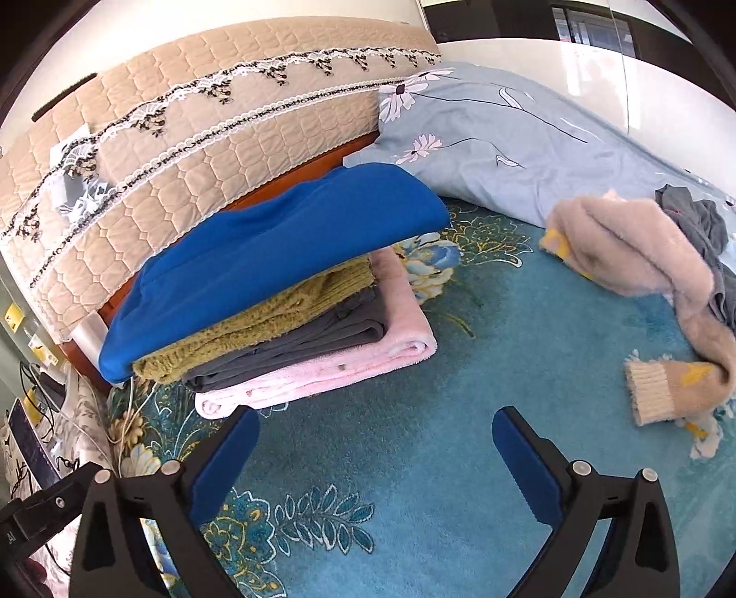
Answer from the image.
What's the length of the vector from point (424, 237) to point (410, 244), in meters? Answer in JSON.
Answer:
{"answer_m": 0.032}
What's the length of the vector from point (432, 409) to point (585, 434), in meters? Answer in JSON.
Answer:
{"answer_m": 0.157}
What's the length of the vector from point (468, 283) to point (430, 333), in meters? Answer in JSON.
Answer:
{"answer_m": 0.129}
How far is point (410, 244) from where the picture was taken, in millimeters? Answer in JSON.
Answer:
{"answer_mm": 472}
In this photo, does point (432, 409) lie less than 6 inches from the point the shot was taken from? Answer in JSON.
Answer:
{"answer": false}
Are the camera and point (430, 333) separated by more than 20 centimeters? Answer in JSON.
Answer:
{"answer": true}
